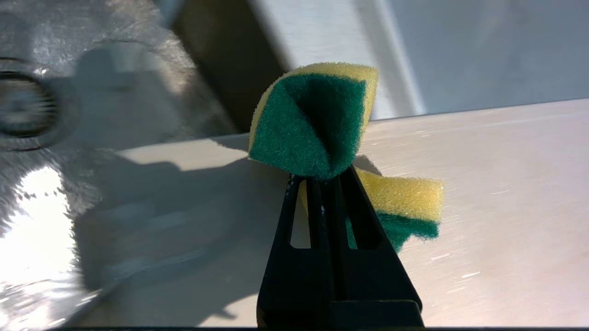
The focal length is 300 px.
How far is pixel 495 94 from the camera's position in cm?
42.8

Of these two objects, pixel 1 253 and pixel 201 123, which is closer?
pixel 1 253

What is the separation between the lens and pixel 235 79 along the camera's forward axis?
0.464 metres

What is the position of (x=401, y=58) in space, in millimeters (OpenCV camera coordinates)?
(172, -180, 470)

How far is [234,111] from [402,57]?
290mm

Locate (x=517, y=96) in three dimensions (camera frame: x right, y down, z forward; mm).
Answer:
(314, -105, 411)

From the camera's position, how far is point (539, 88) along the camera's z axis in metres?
0.390

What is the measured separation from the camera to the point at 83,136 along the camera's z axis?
42.3cm

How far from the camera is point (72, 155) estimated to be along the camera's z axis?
1.362ft

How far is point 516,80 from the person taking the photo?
399mm

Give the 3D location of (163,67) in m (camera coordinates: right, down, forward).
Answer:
(-0.210, -0.167, 0.476)

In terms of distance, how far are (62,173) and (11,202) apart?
6.5 centimetres

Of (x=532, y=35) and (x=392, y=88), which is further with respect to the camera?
(x=392, y=88)

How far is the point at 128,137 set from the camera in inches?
17.93

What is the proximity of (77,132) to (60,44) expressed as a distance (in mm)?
120

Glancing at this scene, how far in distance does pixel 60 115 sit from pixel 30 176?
0.090 m

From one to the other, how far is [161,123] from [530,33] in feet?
1.733

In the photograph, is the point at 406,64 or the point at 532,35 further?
the point at 406,64

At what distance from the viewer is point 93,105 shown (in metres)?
0.430

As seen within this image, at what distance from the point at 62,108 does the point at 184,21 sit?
21.2 cm

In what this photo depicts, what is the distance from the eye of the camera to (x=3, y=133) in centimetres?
37.6
